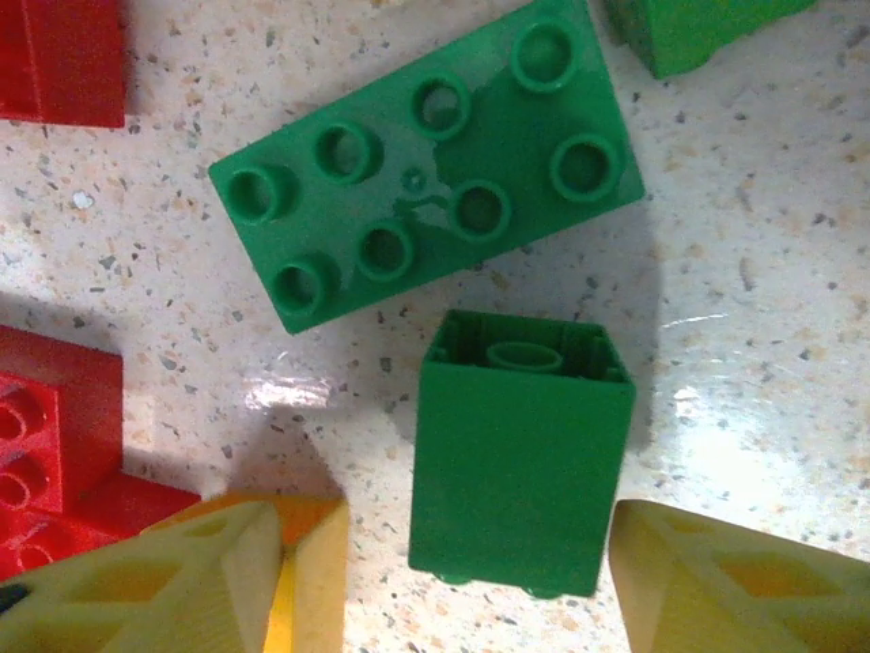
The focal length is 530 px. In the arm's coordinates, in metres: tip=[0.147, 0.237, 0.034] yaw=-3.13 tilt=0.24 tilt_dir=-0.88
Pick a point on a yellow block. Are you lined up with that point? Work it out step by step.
Yellow block: pixel (310, 572)
Spot straight below the gripper: (444, 529)
Error right in the picture ≈ -0.028 m
Error up in the picture ≈ -0.018 m
Picture right, in the arm's axes = (cos(yaw), sin(yaw)) = (cos(-3.13), sin(-3.13)) = (-1.000, -0.012)
Picture up, in the arm's axes = (-sin(yaw), cos(yaw)) = (0.012, -1.000)
Move = error right * picture right + error up * picture up = -0.028 * (-1.000, -0.012) + (-0.018) * (0.012, -1.000) = (0.028, 0.018) m
Goal = tip + move = (0.147, 0.237) + (0.028, 0.018) = (0.175, 0.255) m
Length of the move = sqrt(0.028^2 + 0.018^2) = 0.033 m
Lined up (within 0.02 m)? 0.033 >= 0.02, so no
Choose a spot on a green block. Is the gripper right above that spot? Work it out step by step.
Green block: pixel (524, 449)
Spot straight below the gripper: (444, 529)
Error right in the picture ≈ 0.013 m
Error up in the picture ≈ 0.019 m
Picture right, in the arm's axes = (cos(yaw), sin(yaw)) = (cos(-3.13), sin(-3.13)) = (-1.000, -0.012)
Picture up, in the arm's axes = (-sin(yaw), cos(yaw)) = (0.012, -1.000)
Move = error right * picture right + error up * picture up = 0.013 * (-1.000, -0.012) + 0.019 * (0.012, -1.000) = (-0.013, -0.019) m
Goal = tip + move = (0.147, 0.237) + (-0.013, -0.019) = (0.134, 0.218) m
Length of the move = sqrt((-0.013)^2 + (-0.019)^2) = 0.023 m
Lined up (within 0.02 m)? 0.023 >= 0.02, so no
